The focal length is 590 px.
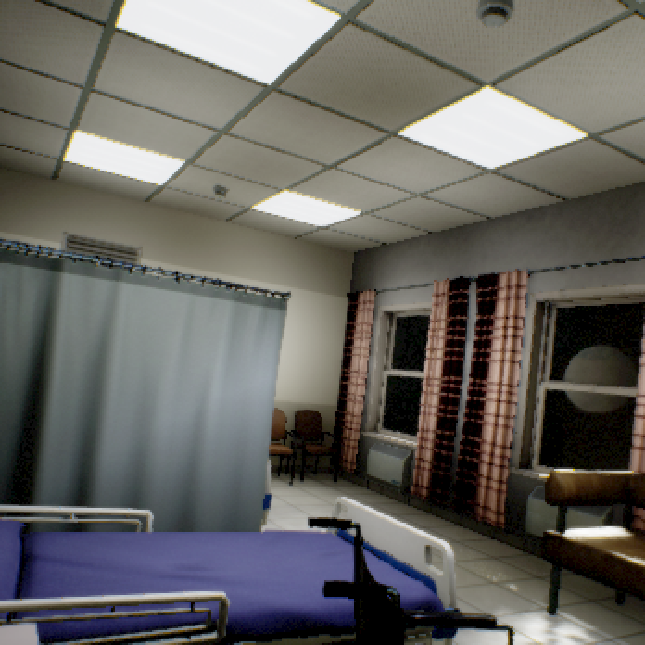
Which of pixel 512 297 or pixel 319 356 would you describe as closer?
pixel 512 297

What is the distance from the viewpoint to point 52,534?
2.43 metres

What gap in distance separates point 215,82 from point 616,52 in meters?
2.48

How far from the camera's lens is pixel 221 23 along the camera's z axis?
3440 millimetres

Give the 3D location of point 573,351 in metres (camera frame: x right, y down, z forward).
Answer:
(2.35, 0.28, 5.37)

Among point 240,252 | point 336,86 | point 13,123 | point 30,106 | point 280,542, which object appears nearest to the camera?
point 280,542

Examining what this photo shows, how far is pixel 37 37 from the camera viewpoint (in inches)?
154

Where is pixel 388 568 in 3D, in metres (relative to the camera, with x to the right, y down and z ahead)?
(0.29, 1.08, 2.51)

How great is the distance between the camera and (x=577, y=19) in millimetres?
2937

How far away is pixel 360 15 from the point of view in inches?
125

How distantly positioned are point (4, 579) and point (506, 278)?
4.99 meters

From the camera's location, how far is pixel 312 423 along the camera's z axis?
8.36 metres

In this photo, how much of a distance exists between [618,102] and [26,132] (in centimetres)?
488

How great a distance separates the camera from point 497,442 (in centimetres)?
551

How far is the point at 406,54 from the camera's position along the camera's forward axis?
137 inches

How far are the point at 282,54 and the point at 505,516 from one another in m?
4.43

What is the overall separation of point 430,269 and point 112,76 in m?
4.14

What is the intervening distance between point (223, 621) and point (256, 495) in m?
1.78

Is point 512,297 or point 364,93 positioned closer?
point 364,93

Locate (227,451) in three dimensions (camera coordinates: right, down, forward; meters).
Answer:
(-0.56, 0.78, 3.52)

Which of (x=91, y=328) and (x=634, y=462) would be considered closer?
(x=91, y=328)

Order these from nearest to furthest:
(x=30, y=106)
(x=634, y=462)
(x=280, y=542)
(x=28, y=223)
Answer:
(x=280, y=542) < (x=634, y=462) < (x=30, y=106) < (x=28, y=223)

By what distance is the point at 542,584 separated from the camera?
433 centimetres
